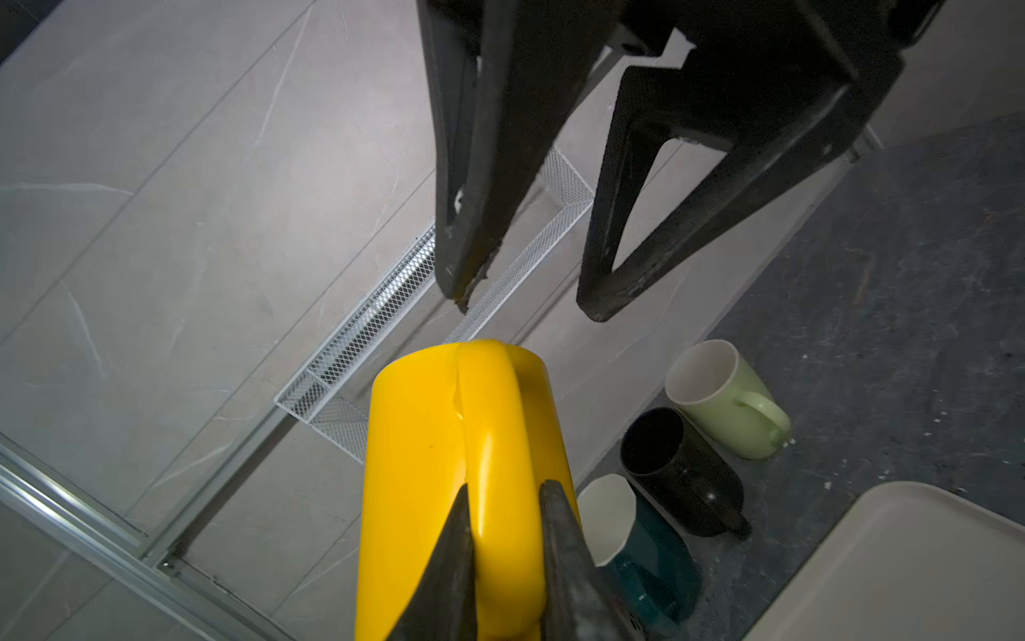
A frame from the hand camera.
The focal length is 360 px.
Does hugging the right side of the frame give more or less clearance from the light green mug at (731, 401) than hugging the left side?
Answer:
less
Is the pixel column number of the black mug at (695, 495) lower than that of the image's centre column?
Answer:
no
